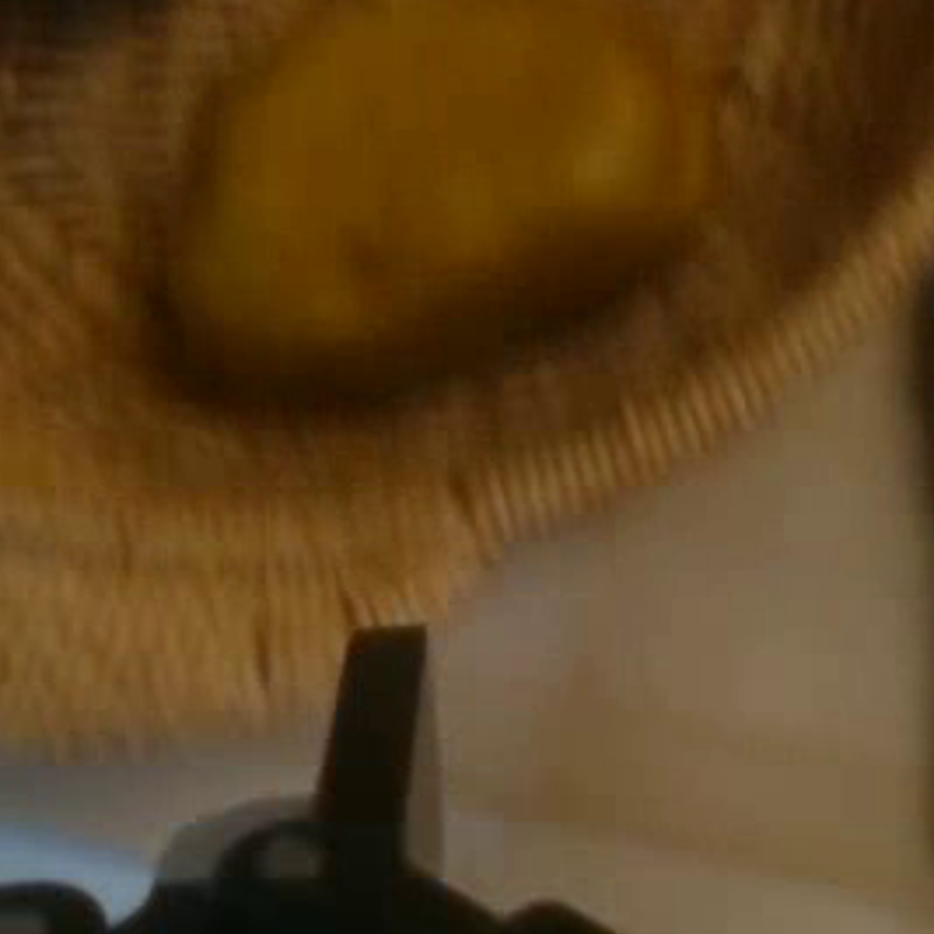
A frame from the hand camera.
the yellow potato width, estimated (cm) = 6.0
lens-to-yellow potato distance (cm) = 32.6
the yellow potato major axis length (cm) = 9.0
